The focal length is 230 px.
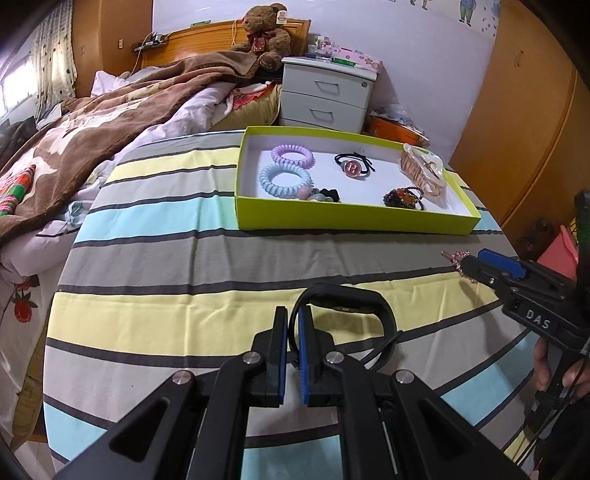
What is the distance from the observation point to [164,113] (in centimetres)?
49.0

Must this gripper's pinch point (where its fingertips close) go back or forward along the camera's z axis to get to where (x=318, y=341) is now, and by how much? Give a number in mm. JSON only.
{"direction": "back", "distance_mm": 41}

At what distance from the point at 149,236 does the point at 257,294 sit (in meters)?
0.110

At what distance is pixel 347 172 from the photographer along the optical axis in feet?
0.803

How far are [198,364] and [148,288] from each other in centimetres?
6.9

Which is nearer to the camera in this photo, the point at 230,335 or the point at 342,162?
the point at 230,335

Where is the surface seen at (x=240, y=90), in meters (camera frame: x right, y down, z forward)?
(-0.212, -0.671, 0.740)

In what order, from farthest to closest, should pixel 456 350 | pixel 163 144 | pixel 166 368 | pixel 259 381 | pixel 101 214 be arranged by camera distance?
pixel 163 144 → pixel 101 214 → pixel 456 350 → pixel 166 368 → pixel 259 381

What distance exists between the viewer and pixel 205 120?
0.518 metres

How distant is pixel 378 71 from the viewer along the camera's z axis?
842 mm

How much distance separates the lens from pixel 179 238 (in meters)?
0.172

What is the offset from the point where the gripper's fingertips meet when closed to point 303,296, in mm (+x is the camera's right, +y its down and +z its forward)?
(7, -12, -8)

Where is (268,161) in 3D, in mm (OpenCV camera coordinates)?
(-27, -110, 252)

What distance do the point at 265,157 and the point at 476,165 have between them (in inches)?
42.83

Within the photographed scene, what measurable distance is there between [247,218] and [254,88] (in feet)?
3.064

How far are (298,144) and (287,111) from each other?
0.796 m

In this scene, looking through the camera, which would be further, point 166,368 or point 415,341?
point 415,341

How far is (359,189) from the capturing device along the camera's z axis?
236 mm

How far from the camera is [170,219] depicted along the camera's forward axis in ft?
0.605

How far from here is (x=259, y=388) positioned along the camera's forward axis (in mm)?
66

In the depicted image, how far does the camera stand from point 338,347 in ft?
0.448

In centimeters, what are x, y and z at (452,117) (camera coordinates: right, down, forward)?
(96.7, -82.1, 92.2)

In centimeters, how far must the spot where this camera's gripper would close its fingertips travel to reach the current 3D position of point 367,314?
5.9

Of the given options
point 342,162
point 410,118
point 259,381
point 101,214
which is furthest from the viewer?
point 410,118

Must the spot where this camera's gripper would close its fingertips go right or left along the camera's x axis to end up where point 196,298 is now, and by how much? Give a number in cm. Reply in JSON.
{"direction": "left", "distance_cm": 6.5}

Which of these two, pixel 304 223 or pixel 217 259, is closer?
pixel 217 259

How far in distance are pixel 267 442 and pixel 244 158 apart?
24.8cm
